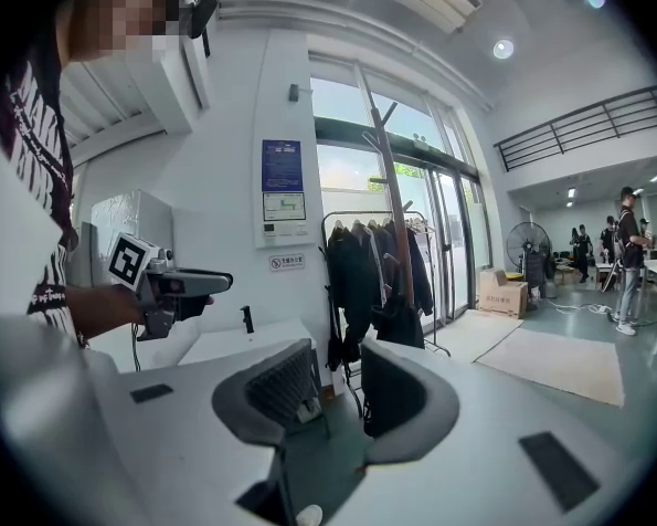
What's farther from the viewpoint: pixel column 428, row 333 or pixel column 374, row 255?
Pixel column 428, row 333.
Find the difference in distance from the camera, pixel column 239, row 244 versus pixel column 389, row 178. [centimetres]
59.5 centimeters.
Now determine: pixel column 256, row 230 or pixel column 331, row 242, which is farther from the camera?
Pixel column 331, row 242.
